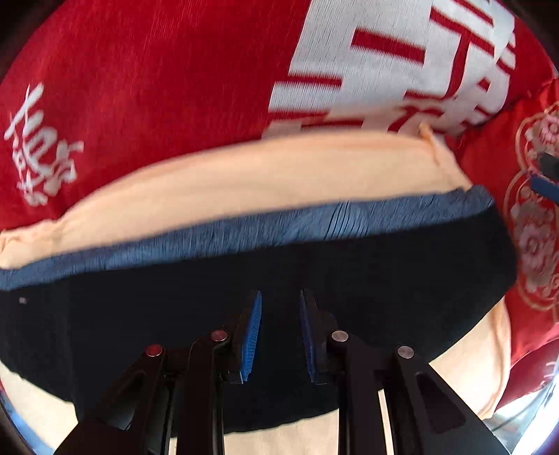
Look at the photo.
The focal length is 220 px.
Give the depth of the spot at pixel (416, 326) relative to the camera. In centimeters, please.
15.8cm.
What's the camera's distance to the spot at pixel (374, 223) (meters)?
0.188m.
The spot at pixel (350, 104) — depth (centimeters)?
17.4cm.
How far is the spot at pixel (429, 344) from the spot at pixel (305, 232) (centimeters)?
17.2cm.
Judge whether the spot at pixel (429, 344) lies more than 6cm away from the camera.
Yep.
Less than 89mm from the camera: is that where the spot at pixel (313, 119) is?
Nope.
